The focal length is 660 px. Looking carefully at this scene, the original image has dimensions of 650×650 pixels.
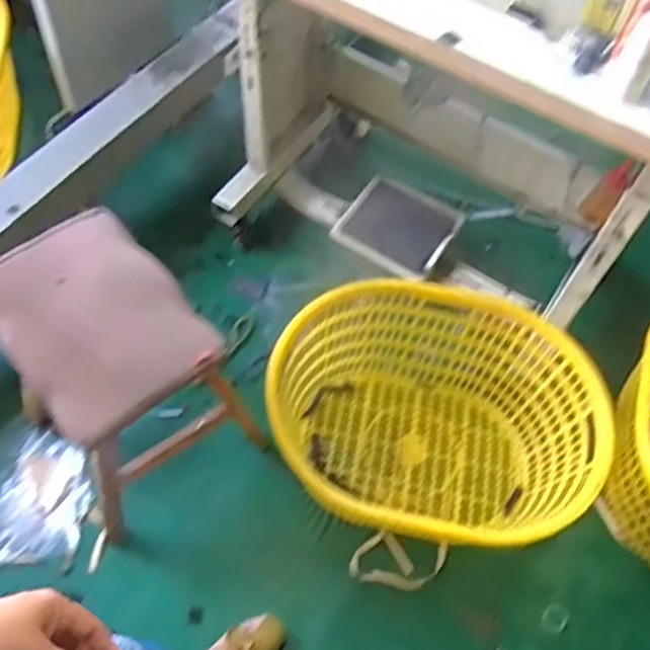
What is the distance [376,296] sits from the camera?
1.253 metres

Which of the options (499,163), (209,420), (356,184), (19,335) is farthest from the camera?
(356,184)

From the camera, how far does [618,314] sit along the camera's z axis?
1715 mm

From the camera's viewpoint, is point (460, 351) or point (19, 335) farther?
point (460, 351)

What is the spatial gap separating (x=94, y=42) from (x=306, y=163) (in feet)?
1.666

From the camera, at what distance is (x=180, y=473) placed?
4.396ft

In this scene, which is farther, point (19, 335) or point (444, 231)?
point (444, 231)

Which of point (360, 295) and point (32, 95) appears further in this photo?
point (32, 95)

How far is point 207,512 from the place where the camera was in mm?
1323

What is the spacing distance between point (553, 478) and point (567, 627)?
0.288m

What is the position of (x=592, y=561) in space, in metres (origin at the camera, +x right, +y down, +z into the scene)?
(0.534, 0.471, 1.319)

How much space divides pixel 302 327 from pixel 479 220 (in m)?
0.608

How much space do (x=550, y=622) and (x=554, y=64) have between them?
101.8cm

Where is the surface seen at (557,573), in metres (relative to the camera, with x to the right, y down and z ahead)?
(0.457, 0.489, 1.302)

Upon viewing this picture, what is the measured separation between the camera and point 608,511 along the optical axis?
1330 mm

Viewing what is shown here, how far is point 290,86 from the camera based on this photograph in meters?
1.327

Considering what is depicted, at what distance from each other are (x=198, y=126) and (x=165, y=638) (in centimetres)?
105.8

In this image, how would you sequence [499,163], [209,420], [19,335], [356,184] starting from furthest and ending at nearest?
1. [356,184]
2. [499,163]
3. [209,420]
4. [19,335]

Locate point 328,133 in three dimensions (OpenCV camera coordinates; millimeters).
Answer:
(8, -447, 1540)

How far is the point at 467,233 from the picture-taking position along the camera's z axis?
5.233 feet

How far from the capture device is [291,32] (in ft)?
3.914

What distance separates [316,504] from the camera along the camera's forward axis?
4.374 feet

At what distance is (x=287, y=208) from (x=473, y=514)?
2.540 ft
